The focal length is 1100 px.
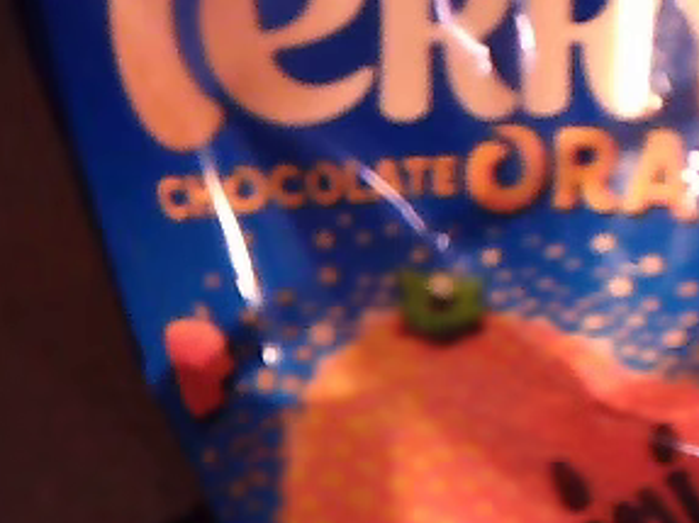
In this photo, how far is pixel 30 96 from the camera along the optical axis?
0.135 m

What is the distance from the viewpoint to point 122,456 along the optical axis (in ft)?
0.478

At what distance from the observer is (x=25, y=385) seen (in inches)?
5.72

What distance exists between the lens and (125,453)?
0.477 ft

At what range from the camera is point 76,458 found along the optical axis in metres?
0.147

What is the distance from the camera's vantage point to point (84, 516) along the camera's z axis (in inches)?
5.87
